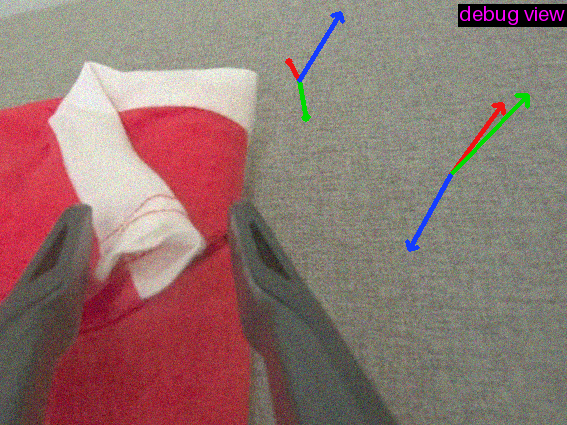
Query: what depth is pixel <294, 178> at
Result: About 0.172 m.
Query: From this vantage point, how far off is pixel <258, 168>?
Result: Approximately 0.177 m.
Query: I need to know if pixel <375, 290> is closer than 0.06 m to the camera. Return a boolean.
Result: False
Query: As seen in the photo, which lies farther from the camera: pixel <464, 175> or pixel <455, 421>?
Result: pixel <464, 175>
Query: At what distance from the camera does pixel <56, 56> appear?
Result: Maybe 0.255 m.
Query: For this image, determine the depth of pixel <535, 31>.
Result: 0.210 m or so.
